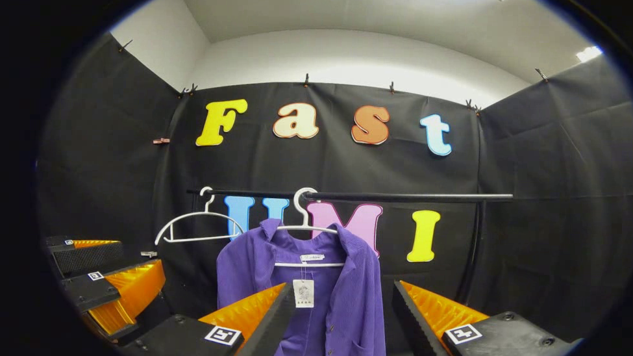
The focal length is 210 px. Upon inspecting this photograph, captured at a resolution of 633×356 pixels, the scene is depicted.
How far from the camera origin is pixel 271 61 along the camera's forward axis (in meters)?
1.38

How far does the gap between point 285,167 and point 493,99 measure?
1.92 m

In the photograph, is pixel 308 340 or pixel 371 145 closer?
pixel 308 340

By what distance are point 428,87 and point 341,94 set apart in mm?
671

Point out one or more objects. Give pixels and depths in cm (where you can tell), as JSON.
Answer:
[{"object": "white hanger", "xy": [306, 227]}, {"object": "black rail", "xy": [380, 197], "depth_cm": 38.1}, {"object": "purple corduroy shirt", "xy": [321, 304], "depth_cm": 43.3}]

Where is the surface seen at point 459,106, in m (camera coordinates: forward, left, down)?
(1.090, -0.939, -0.576)

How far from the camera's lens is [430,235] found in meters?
0.90

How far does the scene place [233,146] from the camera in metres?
1.01

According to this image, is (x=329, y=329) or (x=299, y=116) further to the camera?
(x=299, y=116)

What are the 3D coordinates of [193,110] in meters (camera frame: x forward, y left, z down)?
(1.058, 0.765, -0.479)

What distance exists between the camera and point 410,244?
2.935 feet

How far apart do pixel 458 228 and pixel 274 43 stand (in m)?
2.11

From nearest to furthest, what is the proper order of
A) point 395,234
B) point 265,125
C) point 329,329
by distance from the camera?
point 329,329
point 395,234
point 265,125

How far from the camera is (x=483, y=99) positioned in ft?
4.04

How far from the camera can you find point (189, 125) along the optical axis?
1.03 metres

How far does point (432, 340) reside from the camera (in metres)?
0.05

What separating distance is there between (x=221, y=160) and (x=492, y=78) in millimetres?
2531

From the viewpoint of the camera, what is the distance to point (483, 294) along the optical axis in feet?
2.26
